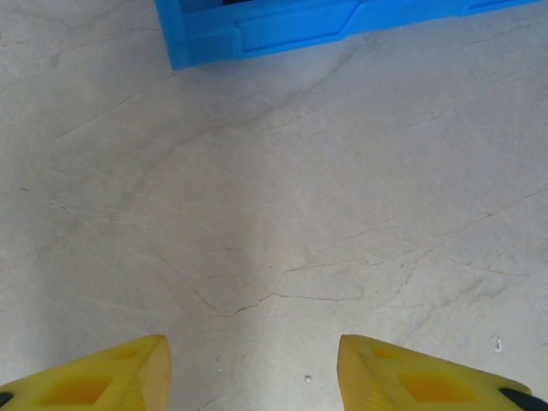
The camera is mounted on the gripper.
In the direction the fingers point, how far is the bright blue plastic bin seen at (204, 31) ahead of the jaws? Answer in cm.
15
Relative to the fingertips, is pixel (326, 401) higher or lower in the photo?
lower
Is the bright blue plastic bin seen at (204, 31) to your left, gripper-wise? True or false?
true
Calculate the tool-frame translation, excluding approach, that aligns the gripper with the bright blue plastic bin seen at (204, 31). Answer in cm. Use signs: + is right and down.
[-3, -8]
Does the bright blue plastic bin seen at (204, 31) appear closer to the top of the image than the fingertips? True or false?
true
